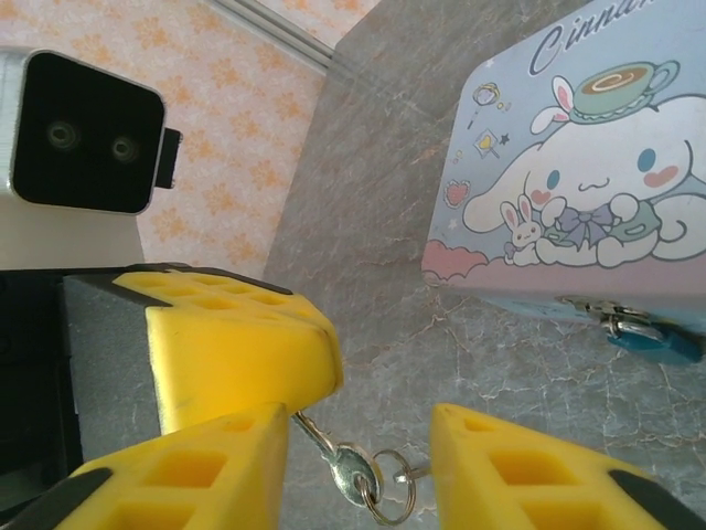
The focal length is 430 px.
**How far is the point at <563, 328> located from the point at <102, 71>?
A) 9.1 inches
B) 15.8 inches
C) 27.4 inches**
A

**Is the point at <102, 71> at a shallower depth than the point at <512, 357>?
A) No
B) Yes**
B

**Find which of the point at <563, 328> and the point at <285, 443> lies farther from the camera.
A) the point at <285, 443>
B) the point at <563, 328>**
B

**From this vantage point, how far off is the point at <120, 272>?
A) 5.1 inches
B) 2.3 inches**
A

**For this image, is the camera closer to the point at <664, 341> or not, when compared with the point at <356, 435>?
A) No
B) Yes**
B

